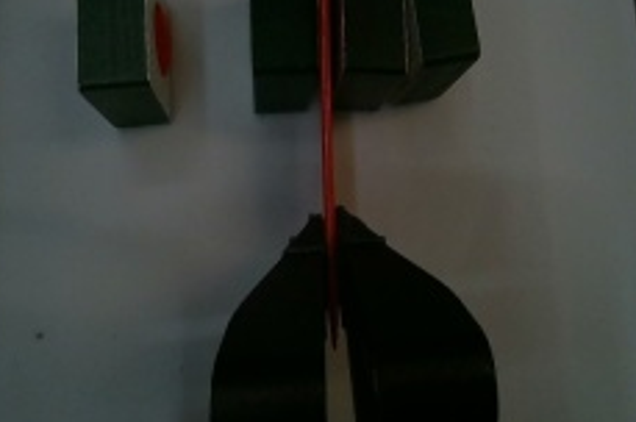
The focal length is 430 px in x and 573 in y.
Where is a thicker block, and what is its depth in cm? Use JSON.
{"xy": [440, 26], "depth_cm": 12.5}
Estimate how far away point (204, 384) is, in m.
0.144
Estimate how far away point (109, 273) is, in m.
0.144
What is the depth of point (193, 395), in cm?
14.3
